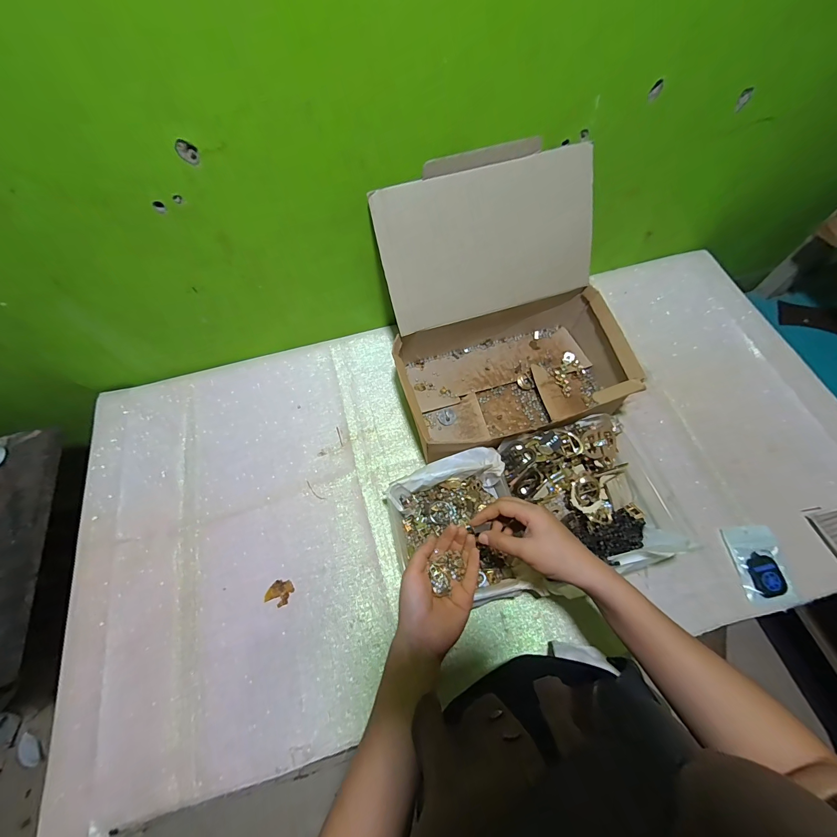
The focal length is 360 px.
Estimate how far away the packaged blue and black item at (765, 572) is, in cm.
49.2
